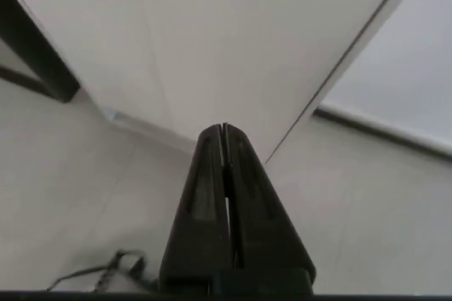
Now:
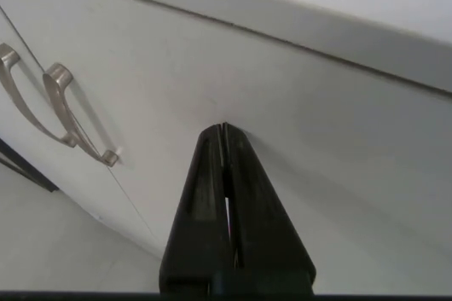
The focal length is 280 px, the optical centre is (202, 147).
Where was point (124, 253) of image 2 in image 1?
[139, 148]
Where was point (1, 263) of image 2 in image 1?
[33, 166]
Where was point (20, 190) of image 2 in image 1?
[35, 106]
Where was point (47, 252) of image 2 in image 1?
[71, 154]
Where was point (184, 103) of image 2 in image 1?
out of view
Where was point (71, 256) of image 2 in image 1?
[93, 155]
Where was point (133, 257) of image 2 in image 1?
[147, 150]
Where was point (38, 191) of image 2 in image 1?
[53, 105]
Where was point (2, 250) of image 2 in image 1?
[32, 155]
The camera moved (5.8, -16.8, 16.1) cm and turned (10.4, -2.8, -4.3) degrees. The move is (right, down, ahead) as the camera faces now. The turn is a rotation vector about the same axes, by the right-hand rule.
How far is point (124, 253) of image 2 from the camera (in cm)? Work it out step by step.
In image 1: (139, 148)
Lens distortion: small
Without the rotation = (139, 148) rotated by (-10.4, 2.8, 4.3) degrees = (151, 195)
Shift in y = 195 − 253 = -58 px
Pixels from centre = 195 − 147 = 48 px
Depth = (focal length × move down − pixels from centre × move ahead) ÷ shift = (280 × (-16.8) − 48 × 16.1) ÷ (-58) = (-4704 − 772.8) ÷ (-58) = -5476.8 ÷ (-58) = 94.4 cm
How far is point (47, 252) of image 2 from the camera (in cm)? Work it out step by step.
In image 1: (71, 154)
Lens distortion: small
Without the rotation = (71, 154) rotated by (-10.4, 2.8, 4.3) degrees = (83, 195)
Shift in y = 195 − 252 = -57 px
Pixels from centre = 195 − 147 = 48 px
Depth = (focal length × move down − pixels from centre × move ahead) ÷ shift = (280 × (-16.8) − 48 × 16.1) ÷ (-57) = (-4704 − 772.8) ÷ (-57) = -5476.8 ÷ (-57) = 96.1 cm
